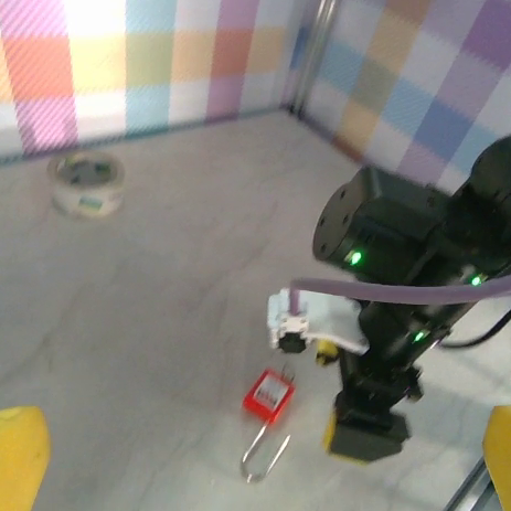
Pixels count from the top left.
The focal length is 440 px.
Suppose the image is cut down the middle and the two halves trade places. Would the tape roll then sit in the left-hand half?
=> No
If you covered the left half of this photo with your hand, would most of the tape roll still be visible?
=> No
